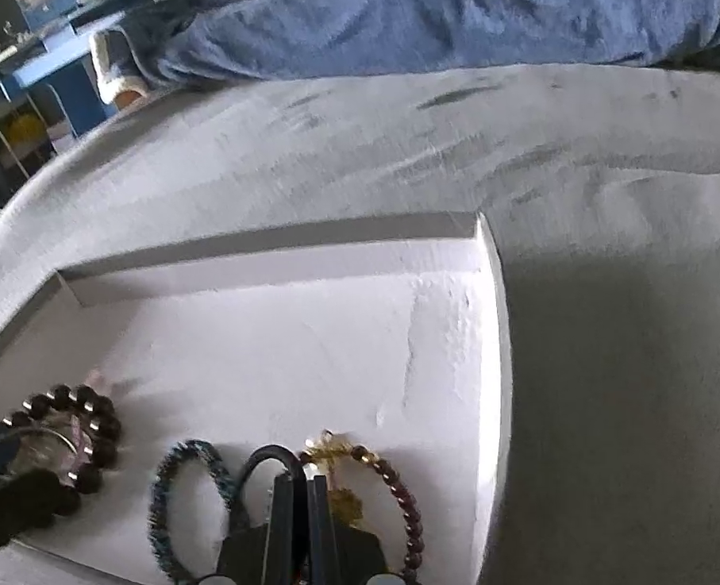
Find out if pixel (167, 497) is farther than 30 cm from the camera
no
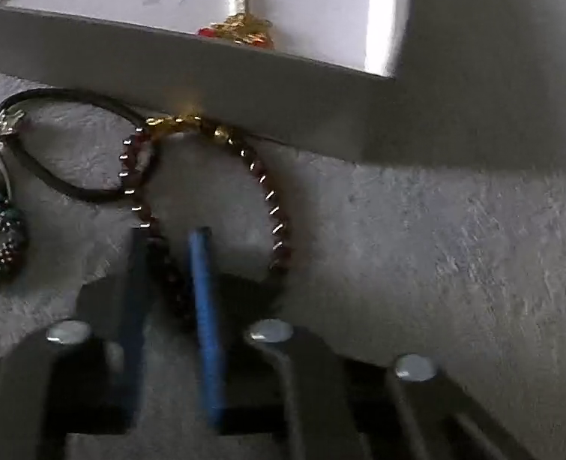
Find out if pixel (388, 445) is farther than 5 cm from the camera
yes
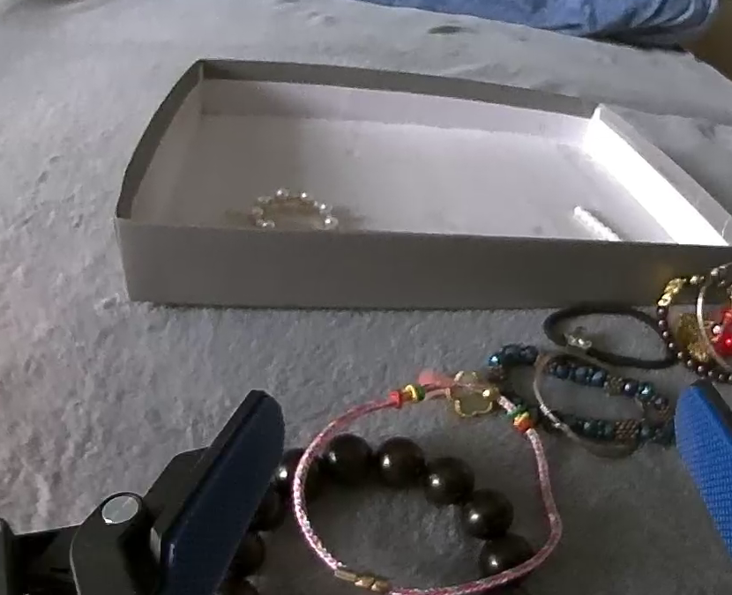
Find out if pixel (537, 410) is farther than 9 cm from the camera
yes
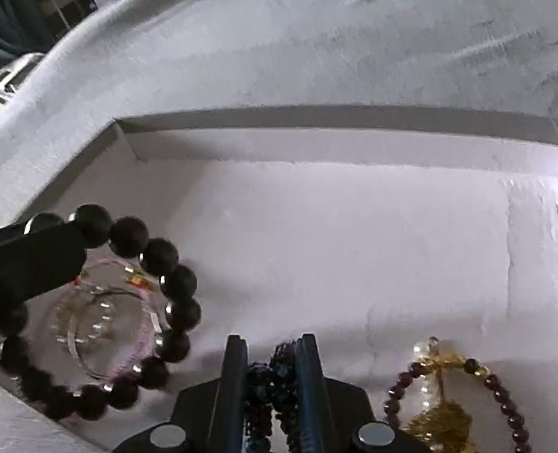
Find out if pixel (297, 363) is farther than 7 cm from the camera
yes
